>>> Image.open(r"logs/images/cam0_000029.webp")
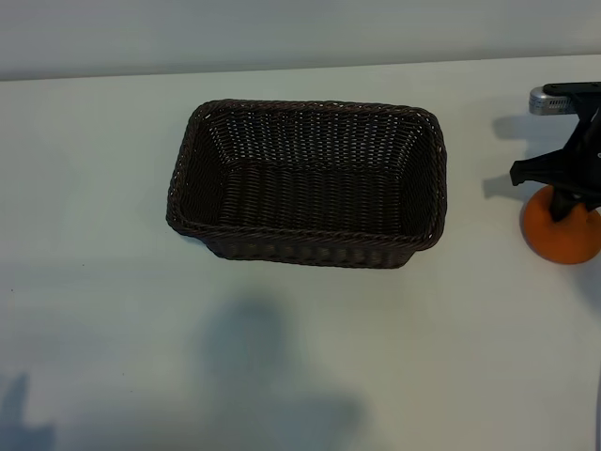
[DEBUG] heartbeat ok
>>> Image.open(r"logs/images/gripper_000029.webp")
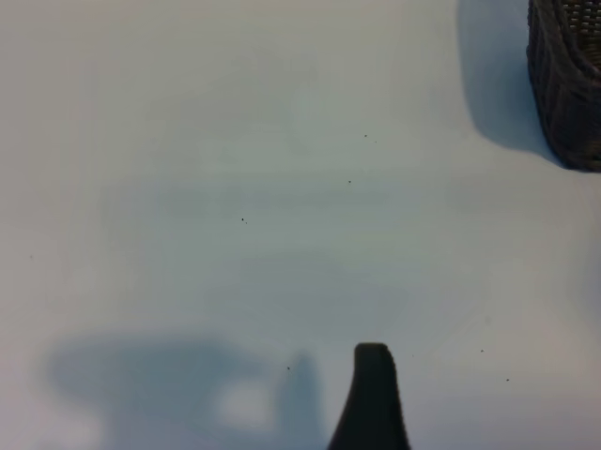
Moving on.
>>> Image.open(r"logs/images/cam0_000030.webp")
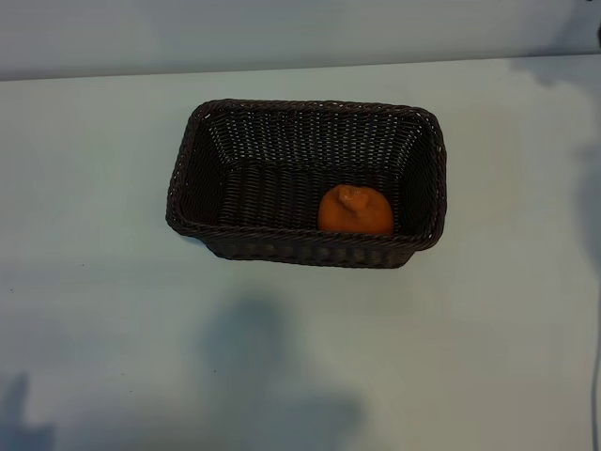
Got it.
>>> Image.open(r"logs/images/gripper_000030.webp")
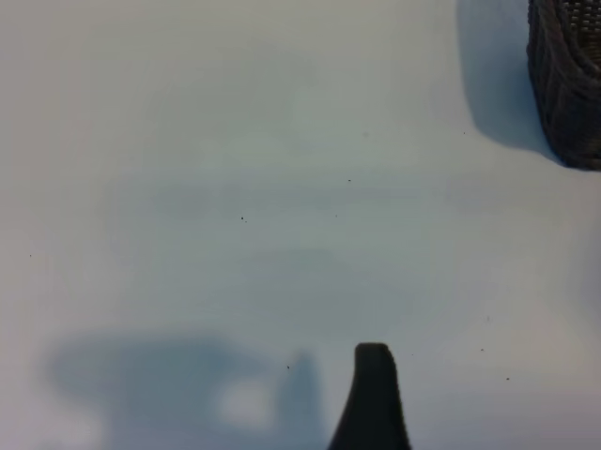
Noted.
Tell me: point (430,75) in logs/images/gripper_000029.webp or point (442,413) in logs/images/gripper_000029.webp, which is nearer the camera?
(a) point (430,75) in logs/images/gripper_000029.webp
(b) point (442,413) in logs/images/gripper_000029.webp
b
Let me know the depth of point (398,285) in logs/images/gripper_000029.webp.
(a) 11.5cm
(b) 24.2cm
b
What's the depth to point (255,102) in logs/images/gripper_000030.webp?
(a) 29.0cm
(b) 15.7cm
a
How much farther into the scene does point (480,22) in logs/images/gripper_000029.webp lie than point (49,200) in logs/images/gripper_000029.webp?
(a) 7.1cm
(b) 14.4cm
a
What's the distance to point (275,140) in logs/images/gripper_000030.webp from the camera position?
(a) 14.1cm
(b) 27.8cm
b
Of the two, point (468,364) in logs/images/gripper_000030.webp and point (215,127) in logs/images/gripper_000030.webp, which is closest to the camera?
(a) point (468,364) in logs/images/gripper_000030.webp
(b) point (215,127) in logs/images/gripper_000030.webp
a
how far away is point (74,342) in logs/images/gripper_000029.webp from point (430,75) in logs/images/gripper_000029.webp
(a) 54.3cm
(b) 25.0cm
b
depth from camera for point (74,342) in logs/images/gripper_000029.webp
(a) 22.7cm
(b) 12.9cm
a
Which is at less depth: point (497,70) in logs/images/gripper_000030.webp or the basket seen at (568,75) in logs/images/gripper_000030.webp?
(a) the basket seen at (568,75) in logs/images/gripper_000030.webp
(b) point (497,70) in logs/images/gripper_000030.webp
a
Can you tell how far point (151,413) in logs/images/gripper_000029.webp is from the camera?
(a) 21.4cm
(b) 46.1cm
a
